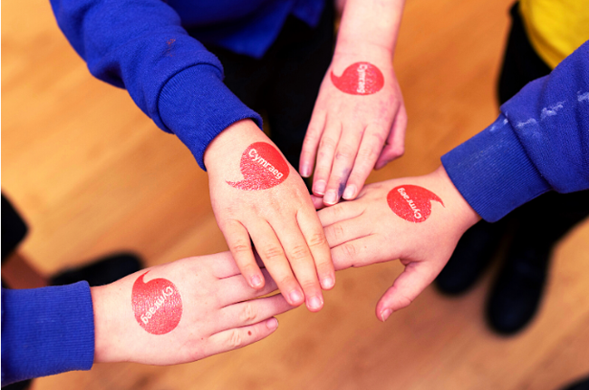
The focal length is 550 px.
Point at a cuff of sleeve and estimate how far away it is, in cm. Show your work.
Location: (494, 171)
Endpoints: (466, 141), (524, 202)
Span in pixels = √((524 − 466)² + (202 − 141)²) = 84 px
True span ≈ 6.9 cm
Distance from the camera = focal length × true span / span in pixels = 550 × 6.9 / 84 = 45.2 cm
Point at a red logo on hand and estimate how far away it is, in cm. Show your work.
Location: (157, 305)
Endpoints: (141, 275), (169, 331)
Span in pixels = √((169 − 141)² + (331 − 275)²) = 63 px
True span ≈ 5.0 cm
Distance from the camera = focal length × true span / span in pixels = 550 × 5.0 / 63 = 43.7 cm
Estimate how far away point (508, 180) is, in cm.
44.8
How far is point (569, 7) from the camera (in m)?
0.45
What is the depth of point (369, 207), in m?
0.47
